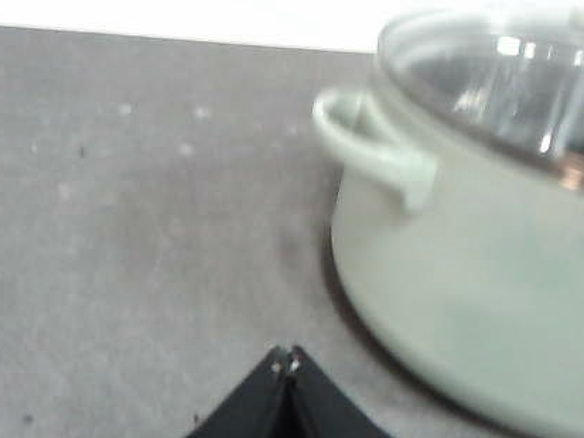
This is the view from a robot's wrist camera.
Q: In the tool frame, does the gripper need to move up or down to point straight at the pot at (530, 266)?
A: down
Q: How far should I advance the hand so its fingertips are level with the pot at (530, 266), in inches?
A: 4 inches
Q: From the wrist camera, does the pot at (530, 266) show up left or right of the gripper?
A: right
